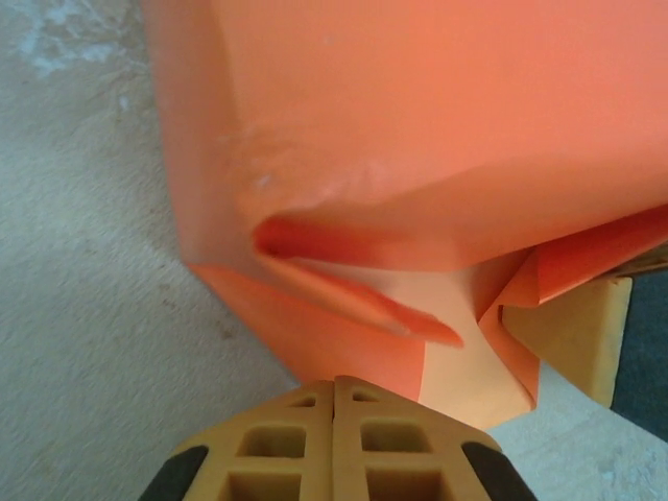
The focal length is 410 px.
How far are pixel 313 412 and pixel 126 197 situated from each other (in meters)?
0.065

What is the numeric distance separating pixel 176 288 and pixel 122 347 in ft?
0.057

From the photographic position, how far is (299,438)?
0.072 meters

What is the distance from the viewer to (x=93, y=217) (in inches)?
3.64

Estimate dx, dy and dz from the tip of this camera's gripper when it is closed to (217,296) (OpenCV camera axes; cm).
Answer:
(-2.9, -2.2, 0.8)

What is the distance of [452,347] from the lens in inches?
4.97

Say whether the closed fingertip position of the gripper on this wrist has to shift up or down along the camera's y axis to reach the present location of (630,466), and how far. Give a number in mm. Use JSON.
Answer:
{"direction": "down", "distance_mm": 51}

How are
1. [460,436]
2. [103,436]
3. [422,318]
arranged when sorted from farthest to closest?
[422,318]
[103,436]
[460,436]

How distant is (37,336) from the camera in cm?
8.5

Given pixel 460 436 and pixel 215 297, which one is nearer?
pixel 460 436

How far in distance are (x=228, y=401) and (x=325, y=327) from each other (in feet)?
0.100

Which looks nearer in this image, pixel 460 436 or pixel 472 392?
pixel 460 436

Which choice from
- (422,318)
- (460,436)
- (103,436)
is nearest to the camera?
(460,436)

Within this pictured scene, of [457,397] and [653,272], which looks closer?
[653,272]

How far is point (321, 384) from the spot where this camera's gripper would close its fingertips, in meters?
0.009

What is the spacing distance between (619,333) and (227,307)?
0.102 metres

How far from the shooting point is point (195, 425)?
9.5cm

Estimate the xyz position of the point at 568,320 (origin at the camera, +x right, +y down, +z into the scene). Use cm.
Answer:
(6.8, 2.1, 11.5)

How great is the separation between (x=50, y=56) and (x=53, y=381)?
7.3cm

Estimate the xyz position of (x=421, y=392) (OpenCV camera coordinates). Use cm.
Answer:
(2.7, 4.3, 12.0)

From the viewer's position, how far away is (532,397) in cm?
13.7

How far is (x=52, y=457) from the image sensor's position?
8.3 cm

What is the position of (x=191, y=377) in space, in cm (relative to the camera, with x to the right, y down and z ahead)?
(-3.3, 3.1, 9.6)

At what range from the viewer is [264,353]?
0.104 meters

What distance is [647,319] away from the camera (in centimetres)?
10.2

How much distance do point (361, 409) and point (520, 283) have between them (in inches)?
3.09

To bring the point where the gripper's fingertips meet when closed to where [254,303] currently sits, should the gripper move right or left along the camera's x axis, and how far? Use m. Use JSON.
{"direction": "left", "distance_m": 0.020}
